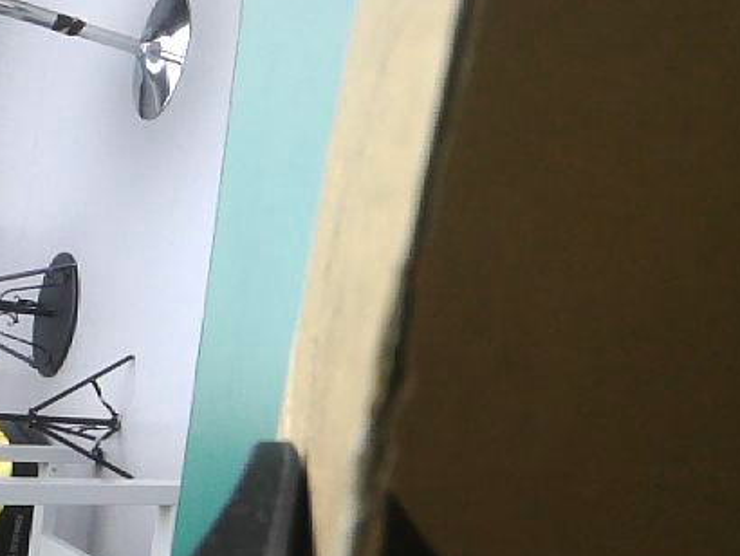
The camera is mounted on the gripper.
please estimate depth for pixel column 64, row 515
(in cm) 289.9 centimeters
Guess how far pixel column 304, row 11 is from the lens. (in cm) 54.6 centimeters
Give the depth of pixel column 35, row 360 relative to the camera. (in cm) 337.0 centimeters
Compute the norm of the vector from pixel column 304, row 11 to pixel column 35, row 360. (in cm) 312.5 centimeters
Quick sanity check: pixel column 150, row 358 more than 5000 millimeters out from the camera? no
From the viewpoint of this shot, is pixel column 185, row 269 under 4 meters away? yes
